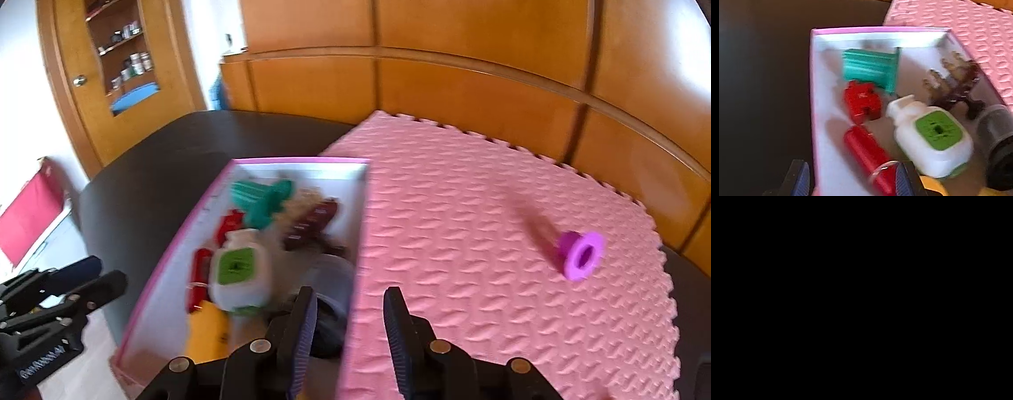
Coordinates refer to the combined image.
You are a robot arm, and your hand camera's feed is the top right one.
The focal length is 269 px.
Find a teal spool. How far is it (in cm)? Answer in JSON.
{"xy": [871, 65], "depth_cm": 27.0}
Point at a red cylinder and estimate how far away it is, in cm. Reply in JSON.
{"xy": [868, 156], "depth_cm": 20.5}
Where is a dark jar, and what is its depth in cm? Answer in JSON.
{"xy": [1010, 145], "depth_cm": 18.3}
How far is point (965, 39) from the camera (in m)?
0.387
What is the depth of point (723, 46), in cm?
42.2
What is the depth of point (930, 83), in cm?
26.1
